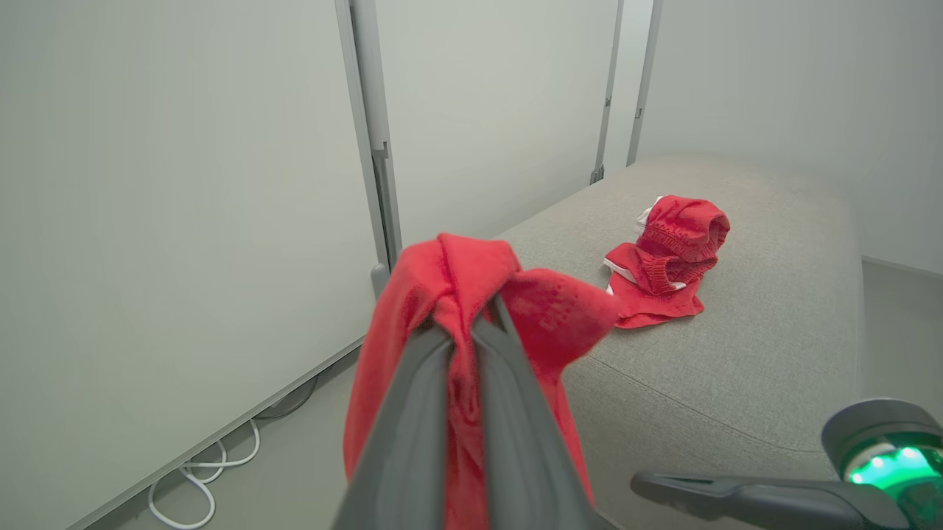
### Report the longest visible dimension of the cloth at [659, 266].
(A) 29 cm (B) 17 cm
B

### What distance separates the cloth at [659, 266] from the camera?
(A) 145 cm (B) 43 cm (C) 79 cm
B

